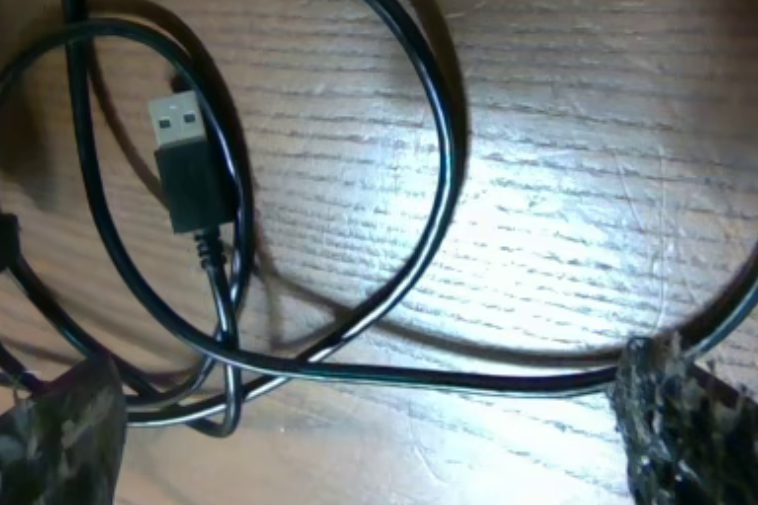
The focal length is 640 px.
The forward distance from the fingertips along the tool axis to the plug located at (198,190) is 7.0 centimeters.
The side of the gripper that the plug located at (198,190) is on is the left.
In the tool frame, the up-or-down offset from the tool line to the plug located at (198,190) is 0.4 centimeters up.
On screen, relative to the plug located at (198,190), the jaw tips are lower.
